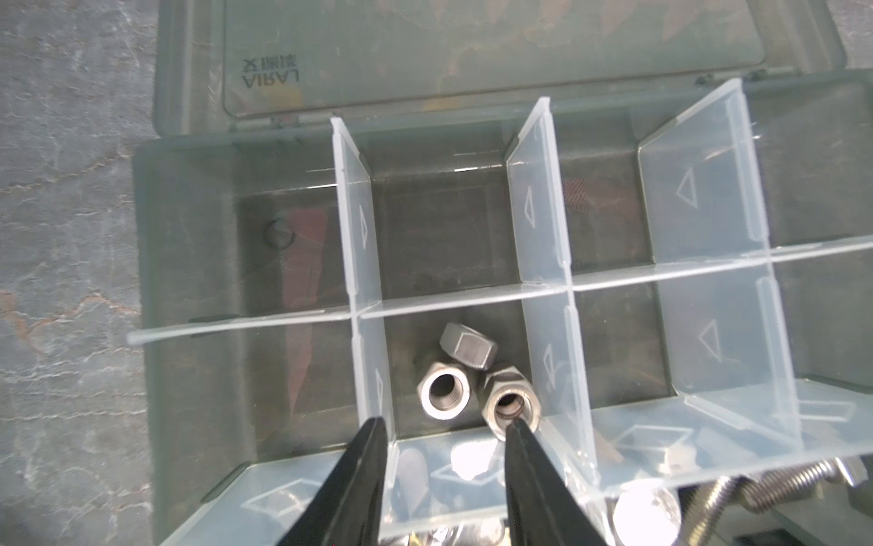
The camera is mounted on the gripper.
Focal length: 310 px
If the camera turned away from the lid by mistake, from which edge of the view would the lid leave, right or left?
left
Switching this landscape shot to portrait by rotating it 90 degrees to the right, is the silver nut seen at 465,344 below or above the lid?
below
With y measured upward from the image's bottom edge, is the y of the lid greater than the y of the hex nut seen at 507,396?
yes
